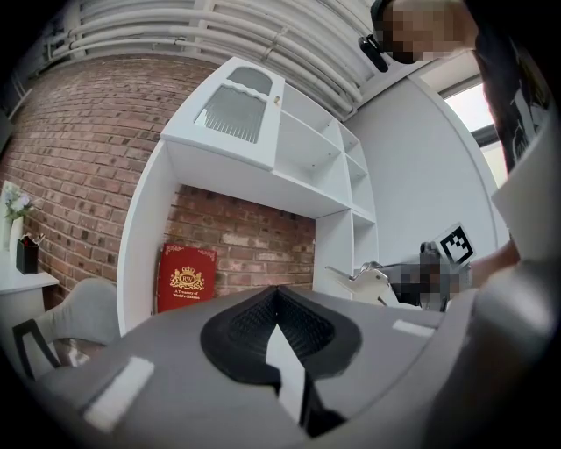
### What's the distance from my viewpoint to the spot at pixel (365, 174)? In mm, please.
769 millimetres

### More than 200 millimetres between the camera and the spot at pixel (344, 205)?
yes

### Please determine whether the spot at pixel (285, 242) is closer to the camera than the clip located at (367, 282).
no

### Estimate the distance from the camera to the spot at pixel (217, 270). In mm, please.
521 millimetres

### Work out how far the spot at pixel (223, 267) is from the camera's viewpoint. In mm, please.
535 millimetres

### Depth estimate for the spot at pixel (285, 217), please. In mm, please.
744 millimetres

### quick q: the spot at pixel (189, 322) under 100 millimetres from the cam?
yes

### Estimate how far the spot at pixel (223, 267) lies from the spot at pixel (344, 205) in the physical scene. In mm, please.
587 millimetres

